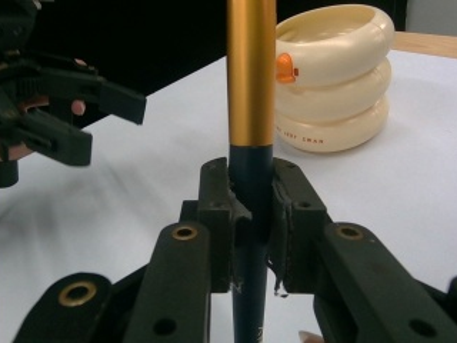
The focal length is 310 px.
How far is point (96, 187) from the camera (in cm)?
33.3
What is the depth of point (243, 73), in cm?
7.0
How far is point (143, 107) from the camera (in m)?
0.249
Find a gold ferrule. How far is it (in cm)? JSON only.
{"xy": [250, 92], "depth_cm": 7.1}
